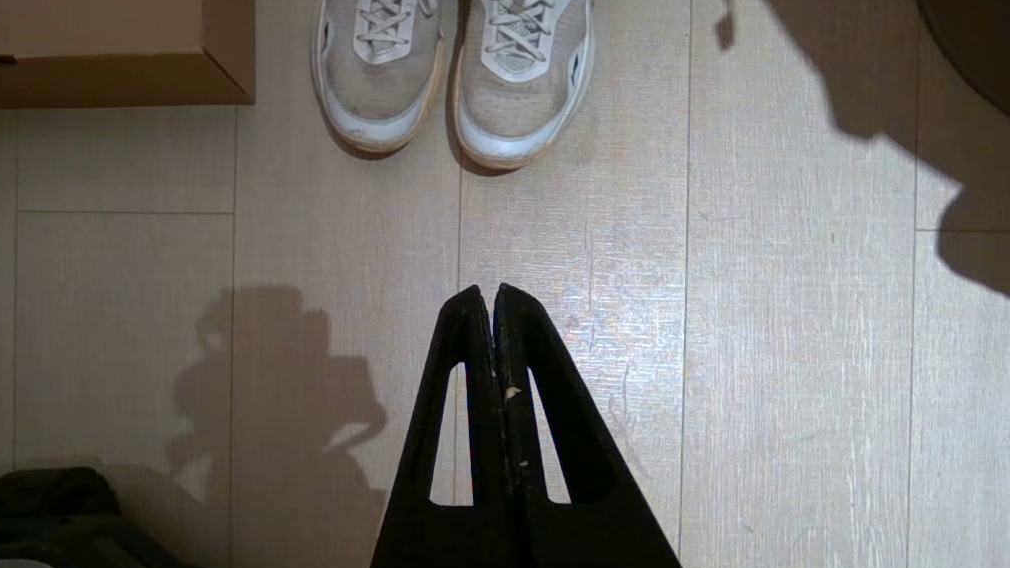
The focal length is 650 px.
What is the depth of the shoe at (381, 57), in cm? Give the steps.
Real size ≈ 11.0 cm
Endpoints: (312, 55), (442, 60)
Size in pixels = √((442 − 312)² + (60 − 55)²) = 130 px
Depth = focal length × real size / size in pixels = 650 × 11.0 / 130 = 55.0 cm
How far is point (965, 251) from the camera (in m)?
0.572
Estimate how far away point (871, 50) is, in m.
0.568
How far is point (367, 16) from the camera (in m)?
0.525
